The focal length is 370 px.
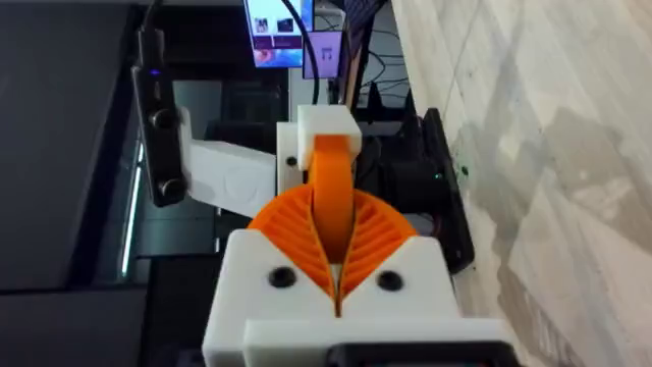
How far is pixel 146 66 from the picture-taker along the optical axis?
0.30m

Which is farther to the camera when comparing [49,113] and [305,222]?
[49,113]

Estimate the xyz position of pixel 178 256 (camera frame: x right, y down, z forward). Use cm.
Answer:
(-72.4, 37.3, 177.6)

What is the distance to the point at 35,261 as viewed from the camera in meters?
1.93

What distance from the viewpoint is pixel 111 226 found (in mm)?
2595

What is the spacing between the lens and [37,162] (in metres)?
2.12

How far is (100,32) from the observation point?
255.1 centimetres

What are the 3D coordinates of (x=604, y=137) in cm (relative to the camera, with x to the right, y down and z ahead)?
(16.6, -2.5, 22.5)

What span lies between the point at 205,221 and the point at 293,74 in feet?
4.74

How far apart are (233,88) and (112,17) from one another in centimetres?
93.4

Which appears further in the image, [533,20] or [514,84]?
[514,84]

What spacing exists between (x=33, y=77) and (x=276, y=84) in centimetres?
153.6

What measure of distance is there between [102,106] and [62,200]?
649mm

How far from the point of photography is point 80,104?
2.33m

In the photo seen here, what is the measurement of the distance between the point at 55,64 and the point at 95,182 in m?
0.81

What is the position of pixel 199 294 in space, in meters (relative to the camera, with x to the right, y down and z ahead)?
(-0.604, 0.534, 1.713)

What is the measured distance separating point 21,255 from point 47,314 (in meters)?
0.35

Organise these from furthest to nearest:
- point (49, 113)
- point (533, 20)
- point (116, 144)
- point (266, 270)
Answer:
point (116, 144) > point (49, 113) > point (533, 20) > point (266, 270)

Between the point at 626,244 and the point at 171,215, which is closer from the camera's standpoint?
the point at 626,244

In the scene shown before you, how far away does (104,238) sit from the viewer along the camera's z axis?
231.9cm

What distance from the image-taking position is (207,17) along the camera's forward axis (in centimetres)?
278.8

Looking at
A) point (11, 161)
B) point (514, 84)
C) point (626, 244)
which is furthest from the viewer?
point (11, 161)

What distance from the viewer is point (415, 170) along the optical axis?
1.431 feet
